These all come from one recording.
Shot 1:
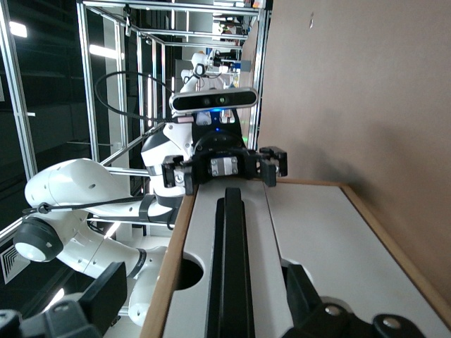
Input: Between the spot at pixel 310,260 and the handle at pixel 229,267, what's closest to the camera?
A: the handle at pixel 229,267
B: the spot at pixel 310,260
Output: A: the handle at pixel 229,267
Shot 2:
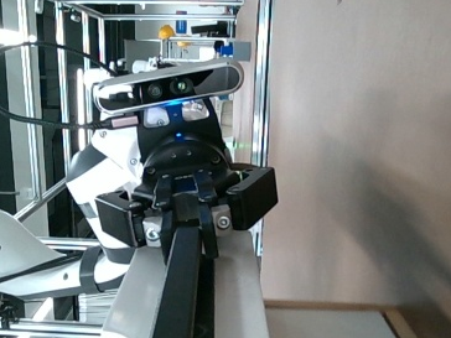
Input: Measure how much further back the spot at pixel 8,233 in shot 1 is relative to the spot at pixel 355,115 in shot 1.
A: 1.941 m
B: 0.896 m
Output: B: 0.896 m
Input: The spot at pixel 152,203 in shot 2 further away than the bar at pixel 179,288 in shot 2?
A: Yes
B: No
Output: A: Yes
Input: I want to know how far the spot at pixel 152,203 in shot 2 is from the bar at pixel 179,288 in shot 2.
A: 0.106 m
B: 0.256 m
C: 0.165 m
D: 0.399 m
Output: A: 0.106 m
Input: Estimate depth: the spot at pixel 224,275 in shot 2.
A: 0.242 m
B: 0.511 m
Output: A: 0.242 m
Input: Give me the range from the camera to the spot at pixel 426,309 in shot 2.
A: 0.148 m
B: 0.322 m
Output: B: 0.322 m
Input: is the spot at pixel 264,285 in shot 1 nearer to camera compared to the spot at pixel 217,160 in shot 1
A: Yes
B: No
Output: A: Yes
